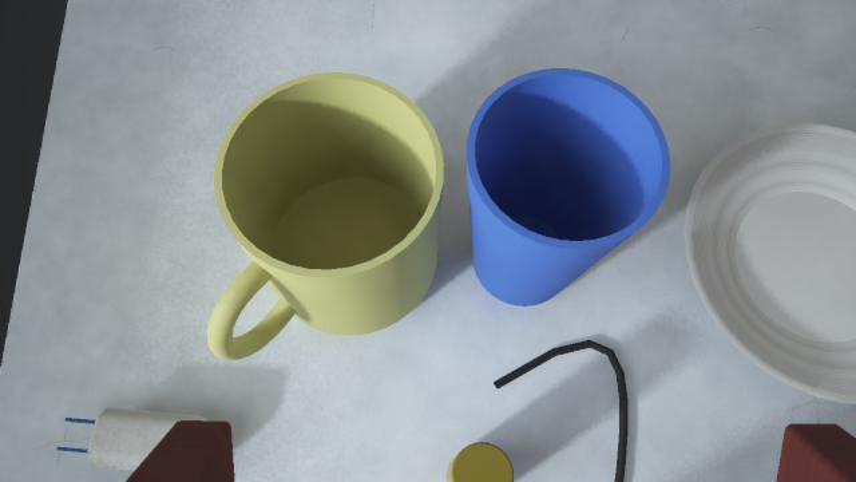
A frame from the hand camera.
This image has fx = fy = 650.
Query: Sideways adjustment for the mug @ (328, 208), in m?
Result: Should be 0.063 metres left.
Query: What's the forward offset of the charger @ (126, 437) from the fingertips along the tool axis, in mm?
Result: About 164 millimetres, forward only.
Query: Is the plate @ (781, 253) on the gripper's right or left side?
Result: Right.
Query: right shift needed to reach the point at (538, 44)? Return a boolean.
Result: True
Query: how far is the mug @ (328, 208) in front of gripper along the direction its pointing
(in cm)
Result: I'd say 24.9 centimetres.
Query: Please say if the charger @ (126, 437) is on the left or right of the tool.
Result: Left, as far as I can tell.
